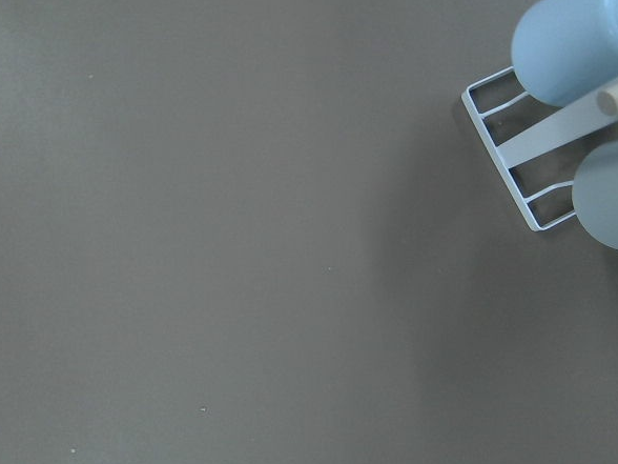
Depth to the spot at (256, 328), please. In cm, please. 39.8 cm
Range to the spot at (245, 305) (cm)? 39.9 cm
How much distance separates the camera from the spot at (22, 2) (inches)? 16.5 in
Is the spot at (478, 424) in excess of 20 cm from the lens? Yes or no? Yes
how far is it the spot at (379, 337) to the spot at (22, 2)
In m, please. 0.418 m
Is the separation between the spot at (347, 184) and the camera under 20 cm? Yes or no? No
